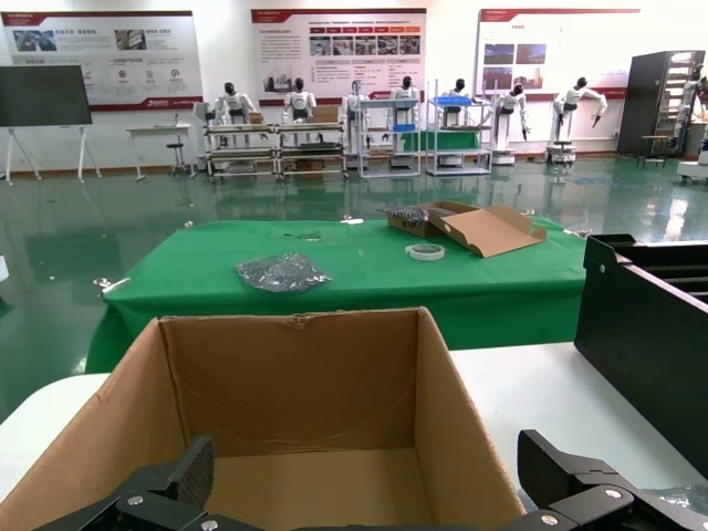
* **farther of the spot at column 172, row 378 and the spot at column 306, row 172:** The spot at column 306, row 172.
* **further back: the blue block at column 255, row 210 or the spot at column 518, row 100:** Not in view.
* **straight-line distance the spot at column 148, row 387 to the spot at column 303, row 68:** 7.57 m.
